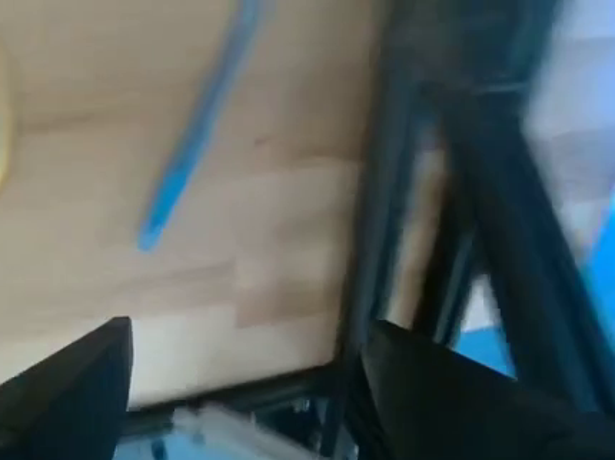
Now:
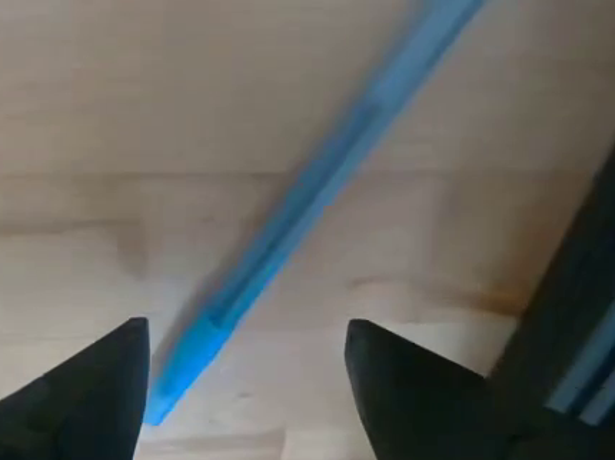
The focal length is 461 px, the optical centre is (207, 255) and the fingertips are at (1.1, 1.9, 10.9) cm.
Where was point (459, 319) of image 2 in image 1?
[324, 164]
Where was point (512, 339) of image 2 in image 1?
[361, 175]
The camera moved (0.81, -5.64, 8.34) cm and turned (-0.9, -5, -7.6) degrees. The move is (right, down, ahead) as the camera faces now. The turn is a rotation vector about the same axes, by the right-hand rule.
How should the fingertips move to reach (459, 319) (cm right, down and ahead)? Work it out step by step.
Match in image 1: (324, 164)
Lens distortion: small
Corrected for the turn = (324, 164) rotated by (0.9, 5, 7.6) degrees = (380, 173)
Disparity in y = 173 - 319 = -146 px
Pixels from centre = 173 - 255 = -82 px
Depth = (focal length * move down - pixels from centre * move ahead) / disparity = (461 * (-5.64) - (-82) * 8.34) / (-146) = (-2600.04 - (-683.88)) / (-146) = -1916.16 / (-146) = 13.1 cm
Right of the camera = (x - centre x) * depth / focal length = (459 - 207) * 13.1 / 461 = 7.2 cm
Down from the camera = (y - centre y) * depth / focal length = (319 - 255) * 13.1 / 461 = 1.8 cm
From the fingertips = (right, down, depth) - fingertips = (7.2, 1.8, 13.1) - (1.1, 1.9, 10.9) = (6.1, -0.1, 2.2) cm
Between the fingers? no
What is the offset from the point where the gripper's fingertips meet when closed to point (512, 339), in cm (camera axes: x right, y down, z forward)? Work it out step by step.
Match in image 1: (361, 175)
Lens distortion: small
Corrected for the turn = (361, 175) rotated by (0.9, 5, 7.6) degrees = (418, 189)
Disparity in y = 189 - 339 = -150 px
Pixels from centre = 189 - 255 = -66 px
Depth = (focal length * move down - pixels from centre * move ahead) / disparity = (461 * (-5.64) - (-66) * 8.34) / (-150) = (-2600.04 - (-550.44)) / (-150) = -2049.6 / (-150) = 13.7 cm
Right of the camera = (x - centre x) * depth / focal length = (512 - 207) * 13.7 / 461 = 9.1 cm
Down from the camera = (y - centre y) * depth / focal length = (339 - 255) * 13.7 / 461 = 2.5 cm
From the fingertips = (right, down, depth) - fingertips = (9.1, 2.5, 13.7) - (1.1, 1.9, 10.9) = (8.0, 0.6, 2.8) cm
Between the fingers? no
